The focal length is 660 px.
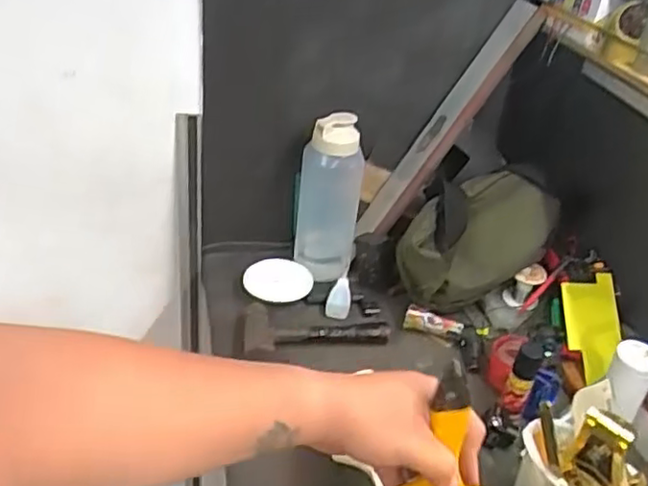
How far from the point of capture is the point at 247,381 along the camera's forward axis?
0.45m

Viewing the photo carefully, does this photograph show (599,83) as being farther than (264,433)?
Yes

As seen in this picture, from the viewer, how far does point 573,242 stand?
1.01 meters

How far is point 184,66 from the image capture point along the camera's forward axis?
1018 mm

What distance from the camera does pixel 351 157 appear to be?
94.8 centimetres

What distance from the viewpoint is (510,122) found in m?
1.01

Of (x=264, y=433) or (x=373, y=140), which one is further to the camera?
(x=373, y=140)

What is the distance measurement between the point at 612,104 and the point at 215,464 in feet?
2.66

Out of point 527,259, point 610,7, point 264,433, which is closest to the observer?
point 264,433

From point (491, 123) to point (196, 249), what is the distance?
51.1 centimetres

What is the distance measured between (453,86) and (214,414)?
72.7cm

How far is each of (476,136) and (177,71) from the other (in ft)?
1.54

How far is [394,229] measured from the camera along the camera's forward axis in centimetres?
107.0

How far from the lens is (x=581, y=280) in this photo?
3.115 ft

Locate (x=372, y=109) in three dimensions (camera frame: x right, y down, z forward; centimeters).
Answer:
(7.5, -20.4, 101.8)

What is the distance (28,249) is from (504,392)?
765 millimetres

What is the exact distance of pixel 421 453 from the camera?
1.537 feet

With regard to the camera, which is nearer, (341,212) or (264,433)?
(264,433)

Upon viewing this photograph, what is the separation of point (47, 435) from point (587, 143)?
0.88 m

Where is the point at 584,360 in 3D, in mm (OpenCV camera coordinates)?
(354, 160, 904)

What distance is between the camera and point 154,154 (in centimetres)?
105.5

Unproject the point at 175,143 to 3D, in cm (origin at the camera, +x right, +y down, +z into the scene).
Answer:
(-22.6, -15.1, 100.5)

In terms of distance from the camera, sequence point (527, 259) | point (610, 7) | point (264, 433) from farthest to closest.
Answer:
point (527, 259) > point (610, 7) > point (264, 433)
